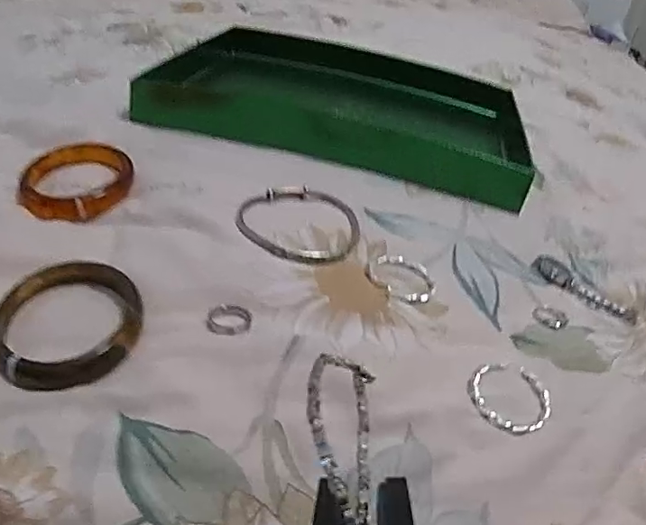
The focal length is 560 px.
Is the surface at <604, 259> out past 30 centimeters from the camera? Yes.
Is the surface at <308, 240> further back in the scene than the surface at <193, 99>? No.
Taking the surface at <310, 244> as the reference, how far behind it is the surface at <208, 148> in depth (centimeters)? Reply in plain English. By about 7.4 centimeters.
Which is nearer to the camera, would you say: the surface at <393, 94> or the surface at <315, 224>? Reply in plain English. The surface at <315, 224> is nearer the lens.
